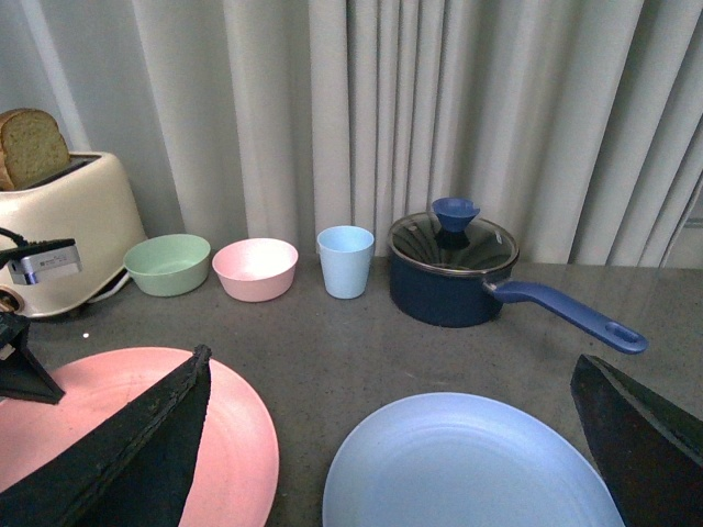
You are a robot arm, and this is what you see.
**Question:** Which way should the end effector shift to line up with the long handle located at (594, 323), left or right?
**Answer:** right

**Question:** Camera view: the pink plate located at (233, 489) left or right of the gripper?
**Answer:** left

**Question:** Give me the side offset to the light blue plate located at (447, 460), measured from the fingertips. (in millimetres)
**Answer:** right: 75 mm

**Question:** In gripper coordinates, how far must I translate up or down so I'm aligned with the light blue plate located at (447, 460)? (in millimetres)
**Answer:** down: 267 mm

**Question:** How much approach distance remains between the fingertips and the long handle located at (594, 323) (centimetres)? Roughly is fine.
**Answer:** 26 cm

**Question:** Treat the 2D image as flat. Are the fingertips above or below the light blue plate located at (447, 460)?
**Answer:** above

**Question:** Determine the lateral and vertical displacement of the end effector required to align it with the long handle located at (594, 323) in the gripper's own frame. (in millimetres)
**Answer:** right: 224 mm / down: 184 mm

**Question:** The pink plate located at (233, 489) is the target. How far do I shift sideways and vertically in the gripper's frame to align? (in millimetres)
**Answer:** left: 104 mm / down: 259 mm

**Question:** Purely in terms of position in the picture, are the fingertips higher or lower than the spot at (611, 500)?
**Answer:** higher

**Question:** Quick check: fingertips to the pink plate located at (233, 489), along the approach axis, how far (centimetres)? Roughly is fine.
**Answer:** 14 cm

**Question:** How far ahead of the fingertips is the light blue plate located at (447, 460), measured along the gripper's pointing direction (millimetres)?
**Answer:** 171 mm

